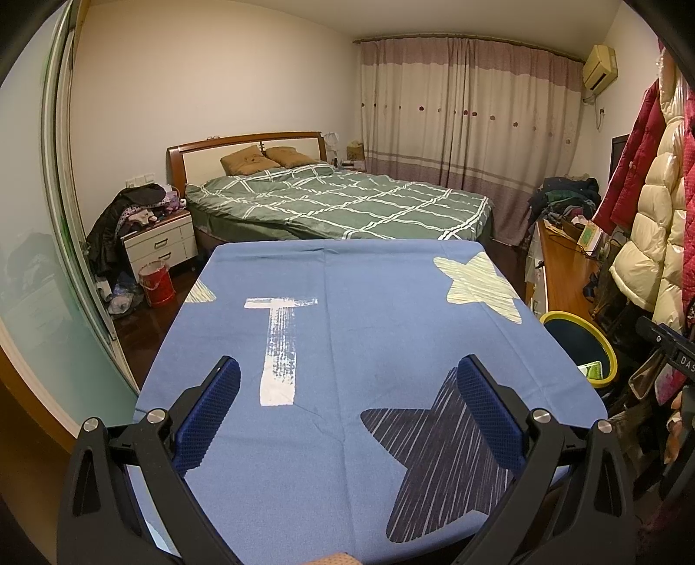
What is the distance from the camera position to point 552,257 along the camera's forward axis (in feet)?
3.564

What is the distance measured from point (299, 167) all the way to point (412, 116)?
163.4cm

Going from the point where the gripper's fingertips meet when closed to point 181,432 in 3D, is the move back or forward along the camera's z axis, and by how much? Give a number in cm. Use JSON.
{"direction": "back", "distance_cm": 7.2}

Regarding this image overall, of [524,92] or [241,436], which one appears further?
[524,92]

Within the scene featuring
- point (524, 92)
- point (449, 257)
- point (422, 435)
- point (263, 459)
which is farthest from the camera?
point (524, 92)

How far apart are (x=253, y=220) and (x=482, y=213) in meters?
1.540

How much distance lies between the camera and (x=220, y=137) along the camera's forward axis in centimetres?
200.2

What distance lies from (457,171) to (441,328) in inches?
118.08

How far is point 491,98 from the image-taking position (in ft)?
6.831

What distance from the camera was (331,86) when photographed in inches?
106.46

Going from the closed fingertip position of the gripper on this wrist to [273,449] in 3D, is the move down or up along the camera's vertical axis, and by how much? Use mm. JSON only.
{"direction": "down", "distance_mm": 121}

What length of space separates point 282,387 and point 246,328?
0.121m

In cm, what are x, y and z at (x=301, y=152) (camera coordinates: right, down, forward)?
(-49.4, -154.6, 276.9)

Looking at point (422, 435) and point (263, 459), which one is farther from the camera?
point (422, 435)

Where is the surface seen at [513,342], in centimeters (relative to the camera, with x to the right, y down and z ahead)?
(25.8, 8.5, 34.4)

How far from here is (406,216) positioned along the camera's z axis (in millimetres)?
1378

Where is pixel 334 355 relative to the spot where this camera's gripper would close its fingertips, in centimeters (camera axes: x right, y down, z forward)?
(-1.3, 5.1, 19.8)

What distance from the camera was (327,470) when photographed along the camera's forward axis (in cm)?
20.1

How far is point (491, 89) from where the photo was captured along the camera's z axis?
79.46 inches

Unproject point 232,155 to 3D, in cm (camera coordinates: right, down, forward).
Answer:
(-102.7, -120.1, 207.4)

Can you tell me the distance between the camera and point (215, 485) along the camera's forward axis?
173 millimetres

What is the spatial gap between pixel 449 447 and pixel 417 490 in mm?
58

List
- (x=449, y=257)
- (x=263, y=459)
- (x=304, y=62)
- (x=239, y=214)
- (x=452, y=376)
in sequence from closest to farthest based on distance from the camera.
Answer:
(x=263, y=459)
(x=452, y=376)
(x=449, y=257)
(x=239, y=214)
(x=304, y=62)

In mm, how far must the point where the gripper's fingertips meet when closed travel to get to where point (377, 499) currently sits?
158

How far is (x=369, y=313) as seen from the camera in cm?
40.3

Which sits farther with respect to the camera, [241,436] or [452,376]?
[452,376]

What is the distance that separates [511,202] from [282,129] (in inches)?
104.41
